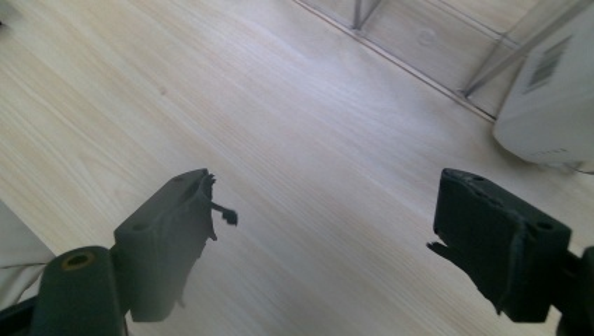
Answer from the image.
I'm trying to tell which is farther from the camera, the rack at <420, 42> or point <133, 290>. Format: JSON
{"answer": "rack at <420, 42>"}
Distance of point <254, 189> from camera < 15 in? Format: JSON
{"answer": true}
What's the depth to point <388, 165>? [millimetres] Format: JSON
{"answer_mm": 195}
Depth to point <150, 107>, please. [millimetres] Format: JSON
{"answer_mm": 227}
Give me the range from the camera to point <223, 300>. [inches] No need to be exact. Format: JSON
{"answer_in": 8}
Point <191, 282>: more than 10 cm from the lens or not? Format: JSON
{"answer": true}
